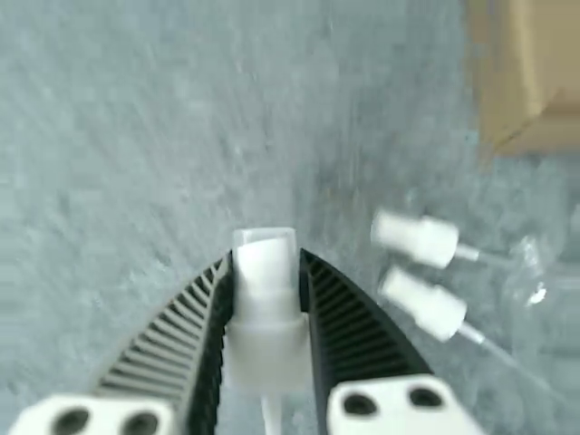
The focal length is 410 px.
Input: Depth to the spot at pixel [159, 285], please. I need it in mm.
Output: Around 240 mm.
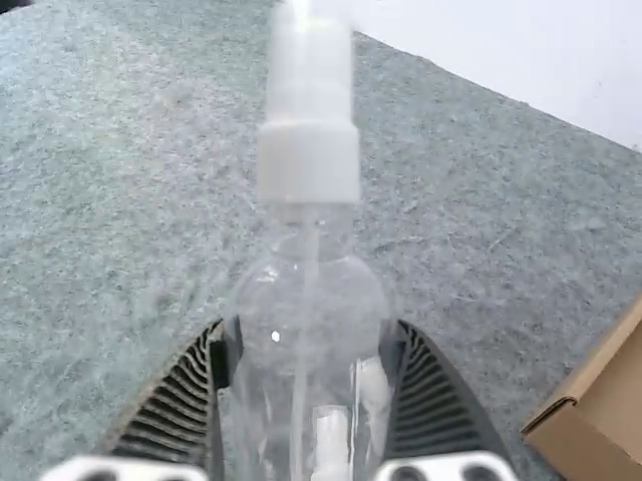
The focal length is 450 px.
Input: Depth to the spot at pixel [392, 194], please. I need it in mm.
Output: Around 337 mm.
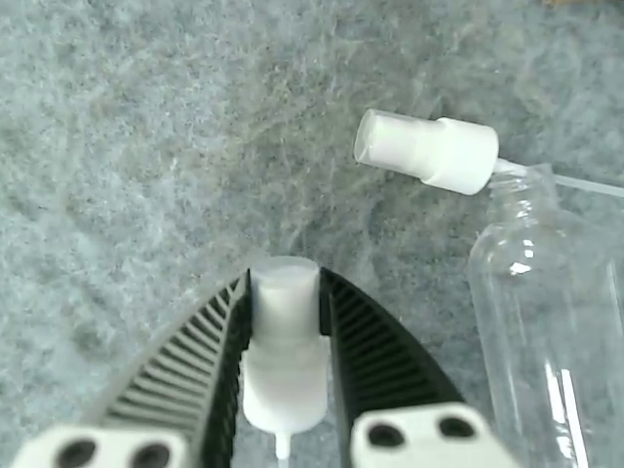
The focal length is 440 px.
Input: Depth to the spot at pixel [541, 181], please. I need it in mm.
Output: Around 158 mm.
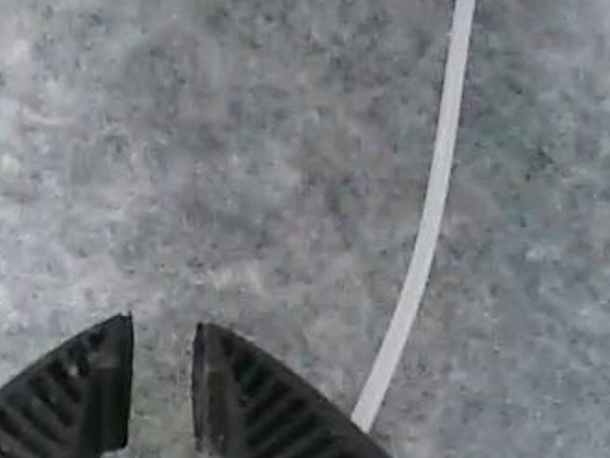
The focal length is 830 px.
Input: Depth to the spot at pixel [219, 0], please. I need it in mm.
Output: Around 144 mm.
